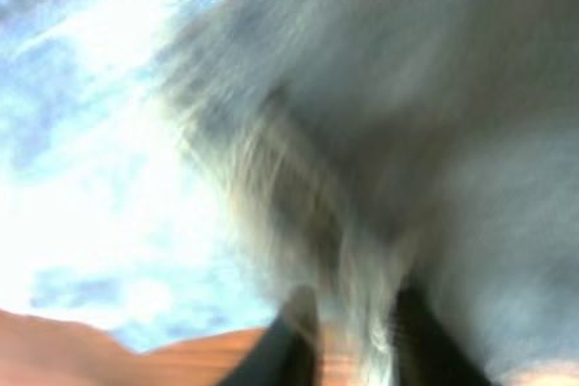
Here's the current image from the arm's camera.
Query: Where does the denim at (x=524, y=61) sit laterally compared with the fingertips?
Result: right 0.05 m
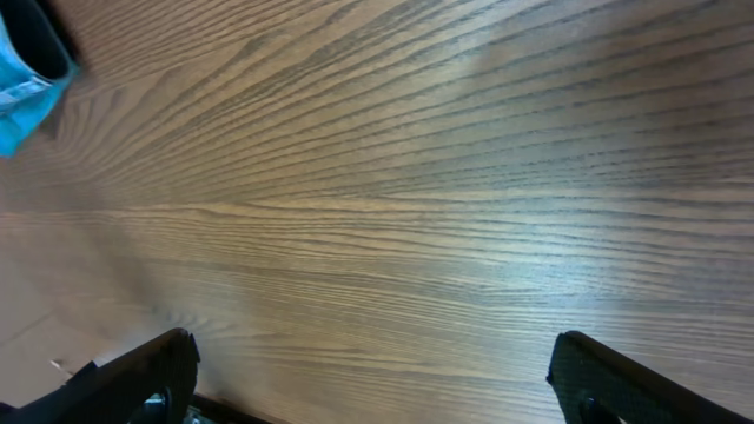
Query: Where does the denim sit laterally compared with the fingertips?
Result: left 0.32 m
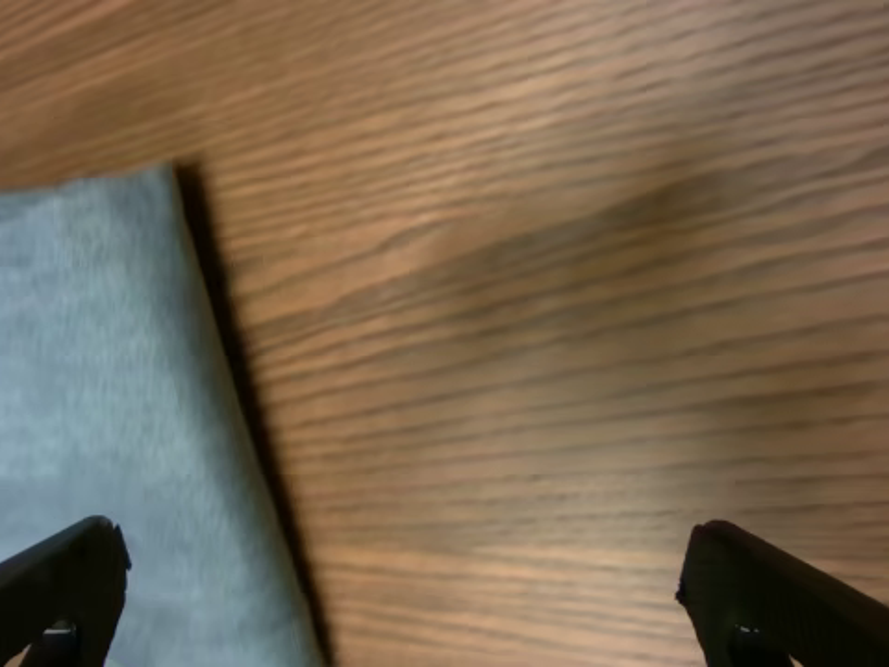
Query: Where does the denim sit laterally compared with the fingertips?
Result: left 0.16 m
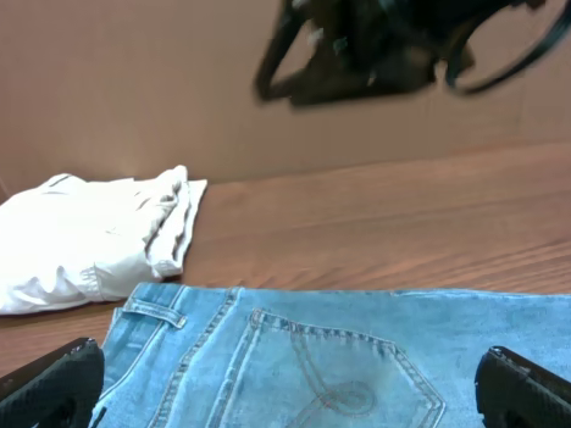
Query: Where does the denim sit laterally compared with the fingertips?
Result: left 0.04 m
